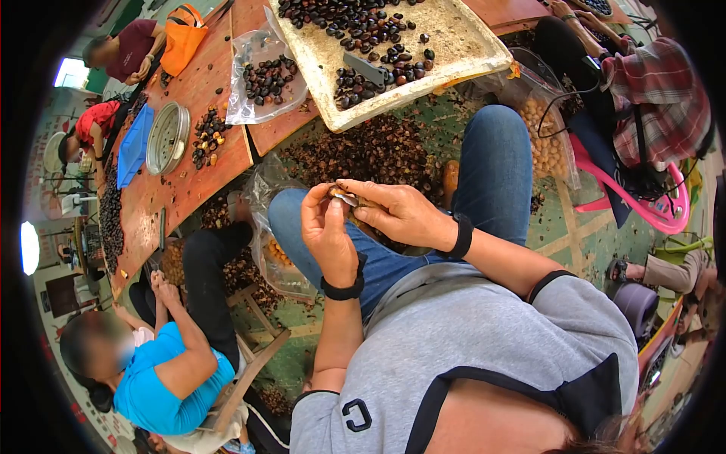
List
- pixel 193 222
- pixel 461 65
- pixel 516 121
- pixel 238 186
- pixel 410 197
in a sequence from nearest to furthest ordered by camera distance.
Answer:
pixel 410 197 → pixel 516 121 → pixel 461 65 → pixel 238 186 → pixel 193 222

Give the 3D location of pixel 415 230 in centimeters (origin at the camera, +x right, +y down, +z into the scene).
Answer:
(4.4, 0.2, 27.6)

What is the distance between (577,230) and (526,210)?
69.9 centimetres

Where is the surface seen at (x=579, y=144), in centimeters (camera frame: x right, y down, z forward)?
(61.6, -25.9, 47.6)

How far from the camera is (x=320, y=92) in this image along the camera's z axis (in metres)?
0.414

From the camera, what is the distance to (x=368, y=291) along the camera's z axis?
1.480 ft

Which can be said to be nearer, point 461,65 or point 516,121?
point 516,121

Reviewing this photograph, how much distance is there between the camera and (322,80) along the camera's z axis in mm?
415

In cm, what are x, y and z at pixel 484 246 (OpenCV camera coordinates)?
(14.4, 2.3, 29.3)

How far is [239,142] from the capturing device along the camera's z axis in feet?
1.470

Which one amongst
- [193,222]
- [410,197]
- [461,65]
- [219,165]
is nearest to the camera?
[410,197]

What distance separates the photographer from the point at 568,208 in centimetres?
73.4

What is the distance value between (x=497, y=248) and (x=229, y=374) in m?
0.829

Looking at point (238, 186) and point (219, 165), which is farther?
point (238, 186)

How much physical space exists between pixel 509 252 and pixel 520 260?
0.023 m

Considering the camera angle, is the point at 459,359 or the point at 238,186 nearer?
the point at 459,359

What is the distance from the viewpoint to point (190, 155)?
479 mm

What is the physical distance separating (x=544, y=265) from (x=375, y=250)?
32.9cm

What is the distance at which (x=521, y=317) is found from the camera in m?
0.204

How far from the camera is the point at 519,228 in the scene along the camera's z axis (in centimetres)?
37.8

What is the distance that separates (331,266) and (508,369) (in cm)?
24.6

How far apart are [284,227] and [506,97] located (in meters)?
0.743

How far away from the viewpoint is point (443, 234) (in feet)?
0.933
